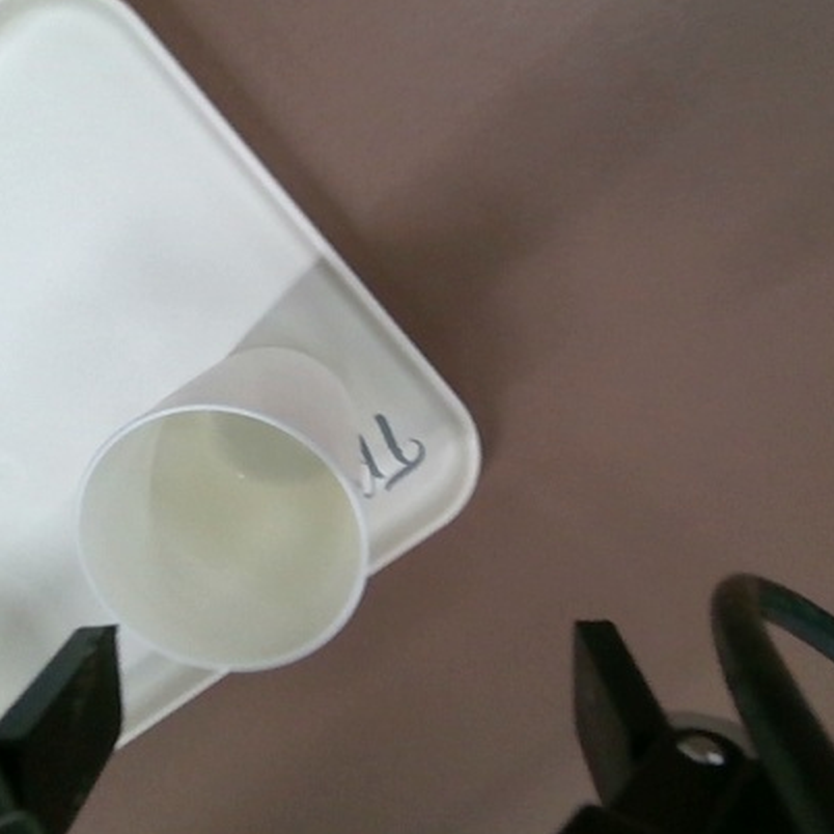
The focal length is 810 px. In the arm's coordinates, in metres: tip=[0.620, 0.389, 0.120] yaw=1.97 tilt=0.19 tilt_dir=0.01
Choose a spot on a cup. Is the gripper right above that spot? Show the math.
Cup: at (220, 534)
Going straight down, the gripper lands at: (368, 522)
Offset right in the image ≈ -0.053 m
Offset up in the image ≈ -0.027 m
Image right, in the arm's axes = (cos(yaw), sin(yaw)) = (cos(1.97), sin(1.97)) = (-0.389, 0.921)
Image up, in the arm's axes = (-sin(yaw), cos(yaw)) = (-0.921, -0.389)
Move = offset right * image right + offset up * image up = -0.053 * (-0.389, 0.921) + (-0.027) * (-0.921, -0.389) = (0.045, -0.038) m
Target = tip + move = (0.620, 0.389) + (0.045, -0.038) = (0.665, 0.351) m
Distance to move = sqrt(0.045^2 + (-0.038)^2) = 0.059 m
Lined up (within 0.02 m)? 0.059 >= 0.02, so no
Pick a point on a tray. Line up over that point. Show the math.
Tray: at (46, 237)
Going straight down, the gripper lands at: (368, 522)
Offset right in the image ≈ -0.113 m
Offset up in the image ≈ 0.064 m
Image right, in the arm's axes = (cos(yaw), sin(yaw)) = (cos(1.97), sin(1.97)) = (-0.389, 0.921)
Image up, in the arm's axes = (-sin(yaw), cos(yaw)) = (-0.921, -0.389)
Move = offset right * image right + offset up * image up = -0.113 * (-0.389, 0.921) + 0.064 * (-0.921, -0.389) = (-0.015, -0.129) m
Target = tip + move = (0.620, 0.389) + (-0.015, -0.129) = (0.605, 0.260) m
Distance to move = sqrt((-0.015)^2 + (-0.129)^2) = 0.130 m
Lined up before moving (within 0.02 m)? 0.130 >= 0.02, so no
